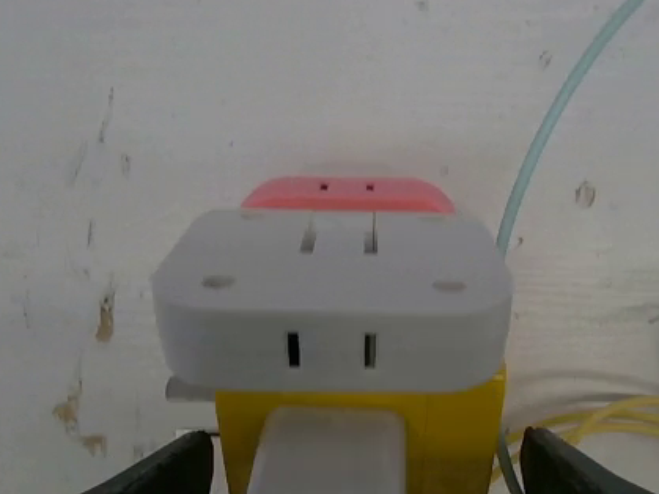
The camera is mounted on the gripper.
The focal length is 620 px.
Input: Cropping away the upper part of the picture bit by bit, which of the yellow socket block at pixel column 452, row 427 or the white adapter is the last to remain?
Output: the yellow socket block
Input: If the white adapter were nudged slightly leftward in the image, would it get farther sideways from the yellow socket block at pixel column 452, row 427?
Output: yes
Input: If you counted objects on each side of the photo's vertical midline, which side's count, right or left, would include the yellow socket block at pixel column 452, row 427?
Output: right
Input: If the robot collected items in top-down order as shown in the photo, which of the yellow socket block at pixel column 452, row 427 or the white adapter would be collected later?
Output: the yellow socket block
